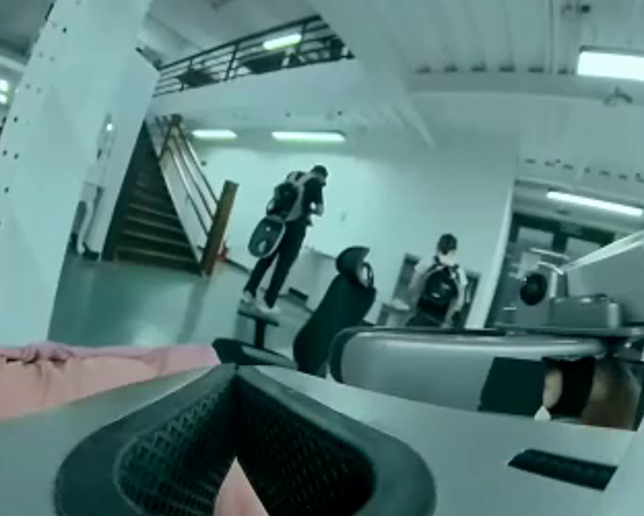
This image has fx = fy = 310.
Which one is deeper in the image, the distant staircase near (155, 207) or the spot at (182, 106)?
spot at (182, 106)
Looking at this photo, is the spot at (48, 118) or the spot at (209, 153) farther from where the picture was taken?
spot at (209, 153)
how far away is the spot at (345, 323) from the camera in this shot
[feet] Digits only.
4.9
